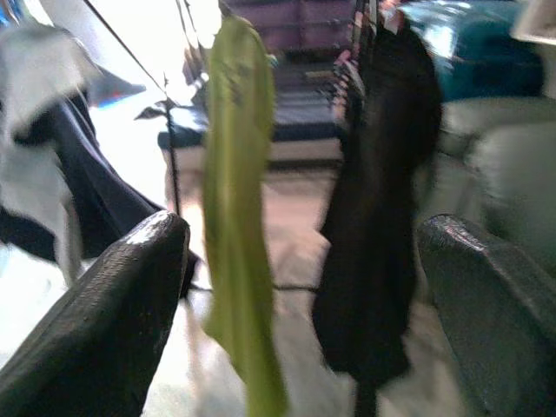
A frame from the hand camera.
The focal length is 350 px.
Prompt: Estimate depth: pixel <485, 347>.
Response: about 7.1 cm

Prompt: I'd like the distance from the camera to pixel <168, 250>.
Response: about 8.1 cm

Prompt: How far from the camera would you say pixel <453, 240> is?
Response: about 8.3 cm

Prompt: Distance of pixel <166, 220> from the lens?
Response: about 9.1 cm

